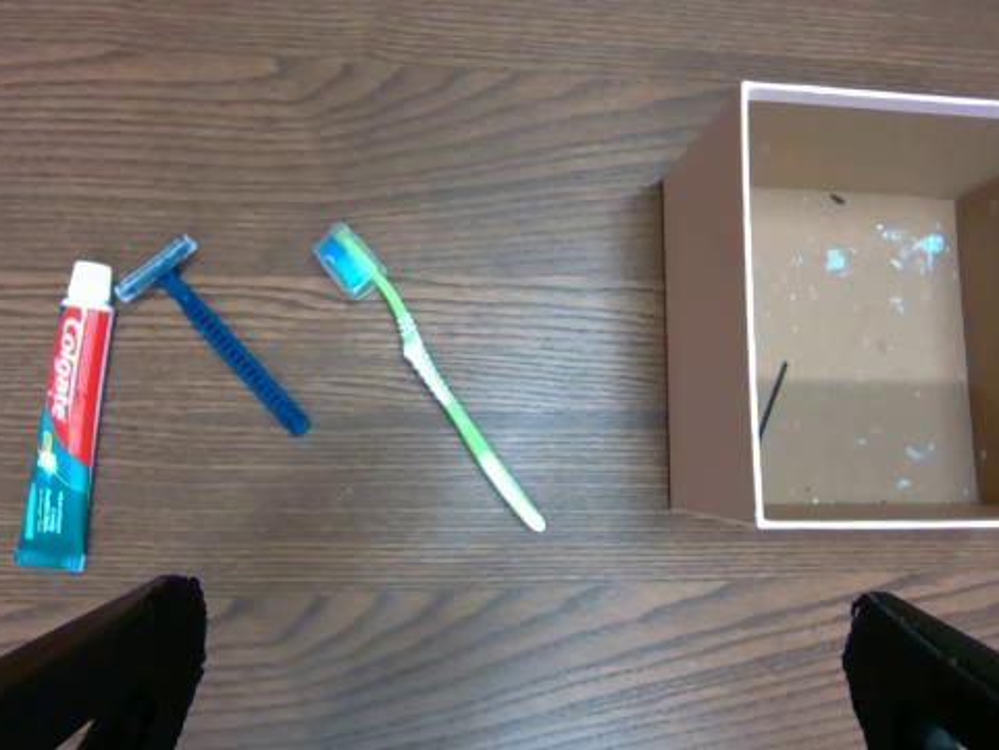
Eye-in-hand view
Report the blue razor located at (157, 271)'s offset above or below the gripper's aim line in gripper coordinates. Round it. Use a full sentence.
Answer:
In gripper coordinates, the vertical correction needed to align with the blue razor located at (157, 271) is 3 cm down.
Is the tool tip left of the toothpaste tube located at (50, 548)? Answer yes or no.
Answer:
no
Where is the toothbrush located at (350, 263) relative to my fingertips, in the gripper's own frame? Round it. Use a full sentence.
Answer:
The TCP reaches the toothbrush located at (350, 263) after a tool-frame translation of 9 cm to the left, 3 cm down and 26 cm forward.
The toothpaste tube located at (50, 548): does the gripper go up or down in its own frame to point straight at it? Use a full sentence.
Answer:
In the gripper's frame, the vertical direction toward the toothpaste tube located at (50, 548) is down.
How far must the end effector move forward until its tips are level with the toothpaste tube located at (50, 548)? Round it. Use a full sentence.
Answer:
Counting only the direction the gripper points, the toothpaste tube located at (50, 548) is ahead of the jaw tips by 17 cm.
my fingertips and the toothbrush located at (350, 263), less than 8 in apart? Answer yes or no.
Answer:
no
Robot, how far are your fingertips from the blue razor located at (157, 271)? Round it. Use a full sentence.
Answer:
From the fingertips, the distance to the blue razor located at (157, 271) comes to 30 cm.
